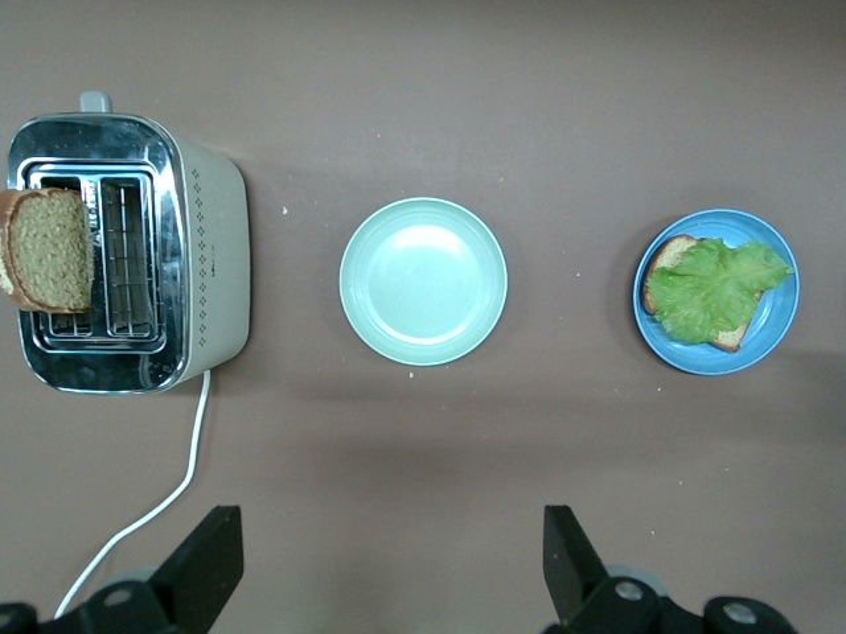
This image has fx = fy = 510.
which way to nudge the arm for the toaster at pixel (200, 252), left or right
Left.

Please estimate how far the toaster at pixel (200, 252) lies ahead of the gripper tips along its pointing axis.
32.4 cm.

